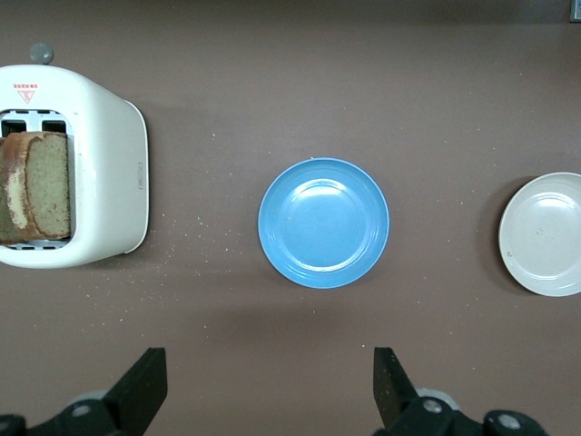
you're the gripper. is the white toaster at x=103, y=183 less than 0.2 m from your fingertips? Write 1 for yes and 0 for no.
0
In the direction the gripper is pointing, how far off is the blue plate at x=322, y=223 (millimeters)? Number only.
389
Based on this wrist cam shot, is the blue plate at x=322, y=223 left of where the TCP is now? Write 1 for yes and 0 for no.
0
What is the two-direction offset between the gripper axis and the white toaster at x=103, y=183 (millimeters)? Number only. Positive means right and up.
-204, 86
